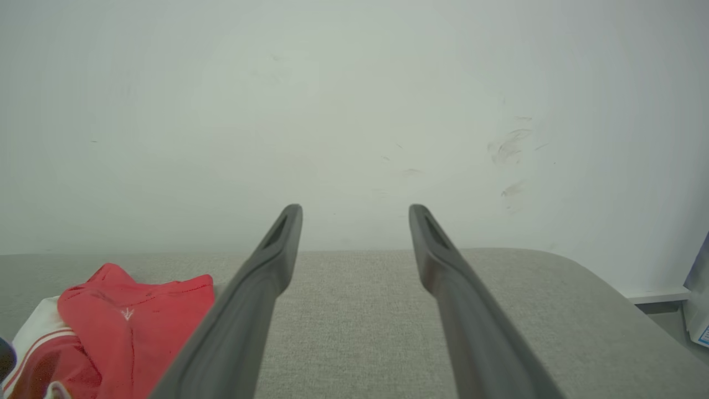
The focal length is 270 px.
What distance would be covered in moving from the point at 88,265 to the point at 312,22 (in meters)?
0.528

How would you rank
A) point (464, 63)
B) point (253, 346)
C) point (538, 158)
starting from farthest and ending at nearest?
point (538, 158)
point (464, 63)
point (253, 346)

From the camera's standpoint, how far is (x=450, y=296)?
0.070m

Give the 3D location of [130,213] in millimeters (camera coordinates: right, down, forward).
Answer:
(-499, 36, 592)

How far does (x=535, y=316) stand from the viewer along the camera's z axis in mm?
273

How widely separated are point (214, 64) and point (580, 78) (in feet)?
2.181

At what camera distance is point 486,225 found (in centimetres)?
58.4

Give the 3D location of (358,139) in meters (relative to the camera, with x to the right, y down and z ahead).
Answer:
(0.011, -0.112, 0.522)

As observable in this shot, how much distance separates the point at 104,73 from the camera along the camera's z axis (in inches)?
19.16

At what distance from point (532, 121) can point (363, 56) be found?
34.1 cm

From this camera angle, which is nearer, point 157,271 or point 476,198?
point 157,271

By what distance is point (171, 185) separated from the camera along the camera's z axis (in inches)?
22.22

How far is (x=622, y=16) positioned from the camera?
1.430 ft

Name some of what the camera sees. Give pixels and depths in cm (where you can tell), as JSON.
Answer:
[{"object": "garment", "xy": [127, 321]}, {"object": "white wall", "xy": [354, 111], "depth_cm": 50.3}]

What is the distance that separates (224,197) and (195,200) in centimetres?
6.6

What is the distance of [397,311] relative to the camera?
0.924 ft

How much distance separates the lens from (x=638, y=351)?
0.757 feet

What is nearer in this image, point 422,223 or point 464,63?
point 422,223
